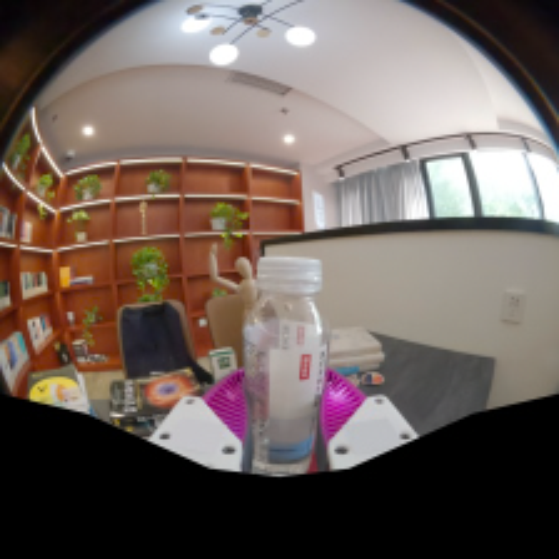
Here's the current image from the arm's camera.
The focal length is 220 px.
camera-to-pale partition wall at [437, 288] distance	0.55 m
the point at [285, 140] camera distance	2.22 m
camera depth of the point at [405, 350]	0.58 m
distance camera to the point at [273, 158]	2.71 m
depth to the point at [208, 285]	2.42 m
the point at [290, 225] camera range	3.06 m
